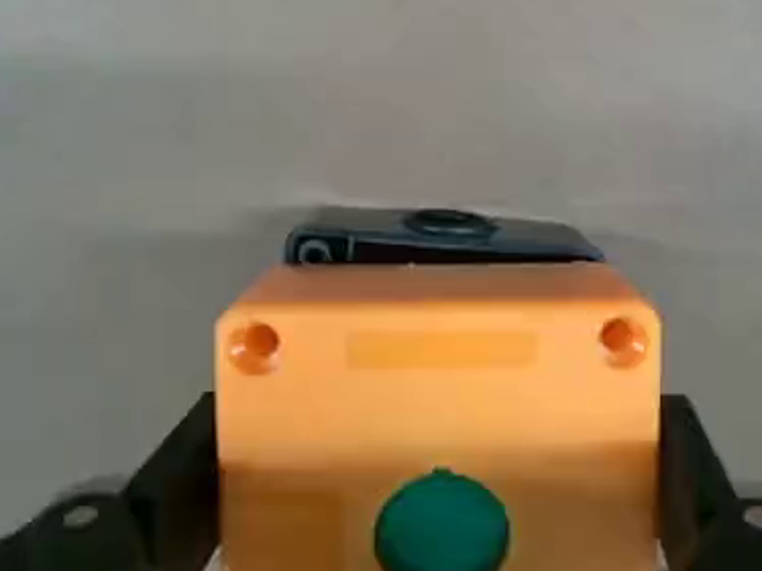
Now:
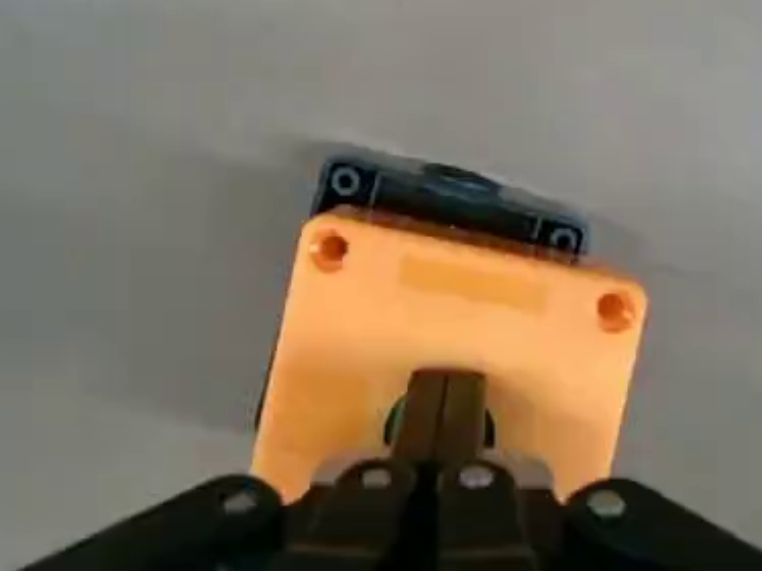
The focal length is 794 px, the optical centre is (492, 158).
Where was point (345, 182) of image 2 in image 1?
[314, 256]
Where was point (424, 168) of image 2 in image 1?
[405, 220]
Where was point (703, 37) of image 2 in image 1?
[691, 10]
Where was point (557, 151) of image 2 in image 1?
[551, 170]
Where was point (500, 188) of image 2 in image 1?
[495, 227]
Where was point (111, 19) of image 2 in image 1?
[21, 119]
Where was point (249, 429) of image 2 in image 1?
hidden
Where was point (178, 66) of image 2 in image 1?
[107, 157]
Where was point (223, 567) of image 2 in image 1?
on the gripper
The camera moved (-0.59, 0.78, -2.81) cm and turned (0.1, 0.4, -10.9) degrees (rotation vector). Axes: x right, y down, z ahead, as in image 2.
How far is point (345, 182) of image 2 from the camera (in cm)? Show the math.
Same point in image 1: (314, 256)
Lens distortion: small
Corrected for the turn = (314, 256) rotated by (-0.1, -0.4, 10.9) degrees = (293, 222)
Disparity in x = 293 - 345 = -52 px
Pixels from centre = 293 - 492 = -199 px
Depth = (focal length × move right - pixels from centre × move ahead) / disparity = (794 × (-0.59) - (-199) × (-2.81)) / (-52) = (-468.46 - 559.19) / (-52) = -1027.65 / (-52) = 19.8 cm
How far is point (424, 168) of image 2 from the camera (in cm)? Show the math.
Same point in image 1: (405, 220)
Lens distortion: small
Corrected for the turn = (405, 220) rotated by (-0.1, -0.4, 10.9) degrees = (389, 203)
Disparity in x = 389 - 424 = -35 px
Pixels from centre = 389 - 492 = -103 px
Depth = (focal length × move right - pixels from centre × move ahead) / disparity = (794 × (-0.59) - (-103) × (-2.81)) / (-35) = (-468.46 - 289.43) / (-35) = -757.89 / (-35) = 21.7 cm
